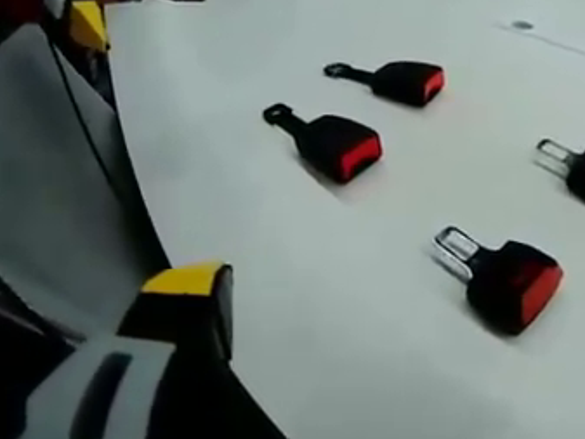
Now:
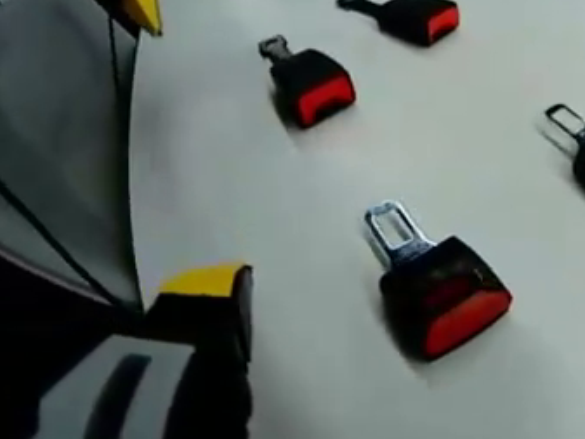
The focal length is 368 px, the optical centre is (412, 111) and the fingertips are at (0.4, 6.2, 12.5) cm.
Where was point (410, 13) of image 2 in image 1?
[402, 78]
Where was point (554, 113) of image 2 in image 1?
[543, 146]
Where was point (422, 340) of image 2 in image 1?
[516, 312]
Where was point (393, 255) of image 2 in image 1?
[468, 263]
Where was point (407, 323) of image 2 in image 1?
[498, 304]
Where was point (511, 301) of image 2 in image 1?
[562, 276]
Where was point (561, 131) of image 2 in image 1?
[551, 158]
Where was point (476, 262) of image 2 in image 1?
[535, 251]
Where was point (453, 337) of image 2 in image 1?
[533, 311]
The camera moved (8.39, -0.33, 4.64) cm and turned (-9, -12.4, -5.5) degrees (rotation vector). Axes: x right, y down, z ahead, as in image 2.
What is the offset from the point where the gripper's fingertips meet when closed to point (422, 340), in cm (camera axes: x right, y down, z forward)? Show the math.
Same point in image 1: (516, 312)
Lens distortion: too large to triangulate
Depth by eye ~ 13.4 cm
Right of the camera ~ 0.4 cm
Down from the camera ~ 9.7 cm
From the fingertips = (right, down, depth) - fingertips = (0.4, 9.7, 13.4) - (0.4, 6.2, 12.5) = (0.0, 3.5, 0.9) cm
Between the fingers? no
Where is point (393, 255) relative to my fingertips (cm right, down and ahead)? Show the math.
Same point in image 1: (468, 263)
Lens distortion: small
Corrected for the turn = (468, 263) rotated by (9, 12.4, 5.5) degrees = (536, 213)
Shift in x = 536 - 393 = 143 px
Pixels from centre = 536 - 412 = 124 px
Depth = (focal length * move right - pixels from centre * move ahead) / shift = (368 * 8.39 - 124 * 4.64) / 143 = (3087.52 - 575.36) / 143 = 2512.16 / 143 = 17.6 cm
Right of the camera ~ -1.0 cm
Down from the camera ~ 7.3 cm
From the fingertips = (right, down, depth) - fingertips = (-1.0, 7.3, 17.6) - (0.4, 6.2, 12.5) = (-1.4, 1.1, 5.1) cm
Between the fingers? no
